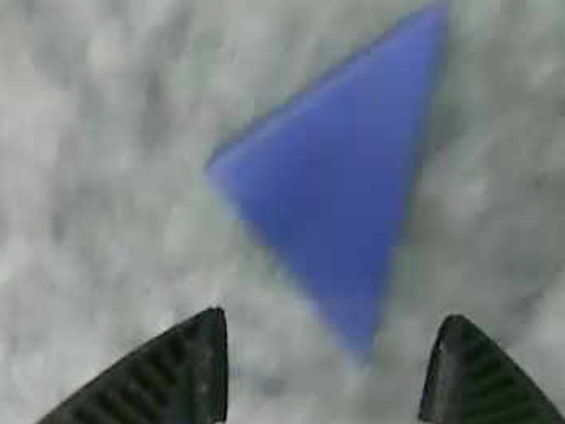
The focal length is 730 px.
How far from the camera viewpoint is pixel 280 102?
0.419ft

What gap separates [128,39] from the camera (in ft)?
0.406

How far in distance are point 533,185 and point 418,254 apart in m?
0.024

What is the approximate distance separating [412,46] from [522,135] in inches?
1.04

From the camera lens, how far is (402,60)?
12.1cm

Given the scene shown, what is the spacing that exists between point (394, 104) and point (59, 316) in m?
0.074

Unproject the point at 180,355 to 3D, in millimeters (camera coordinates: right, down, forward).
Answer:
(-16, 22, 112)

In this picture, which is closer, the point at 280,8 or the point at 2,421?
the point at 280,8

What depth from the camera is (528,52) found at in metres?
0.125

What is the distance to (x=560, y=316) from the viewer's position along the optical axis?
0.460 ft

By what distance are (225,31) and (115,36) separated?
0.019 metres

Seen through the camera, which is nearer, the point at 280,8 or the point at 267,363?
the point at 280,8

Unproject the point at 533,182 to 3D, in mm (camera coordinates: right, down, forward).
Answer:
(44, -5, 132)

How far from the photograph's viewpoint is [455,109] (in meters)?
0.128

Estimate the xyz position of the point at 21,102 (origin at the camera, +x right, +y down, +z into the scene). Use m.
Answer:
(-0.046, -0.019, 0.127)

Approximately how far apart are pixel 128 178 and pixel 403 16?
2.18 inches

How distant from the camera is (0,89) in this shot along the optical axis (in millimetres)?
127

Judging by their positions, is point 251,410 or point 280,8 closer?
point 280,8

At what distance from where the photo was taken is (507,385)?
107mm

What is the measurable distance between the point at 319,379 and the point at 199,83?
0.062 metres

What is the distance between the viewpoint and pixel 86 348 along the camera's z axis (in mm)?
142
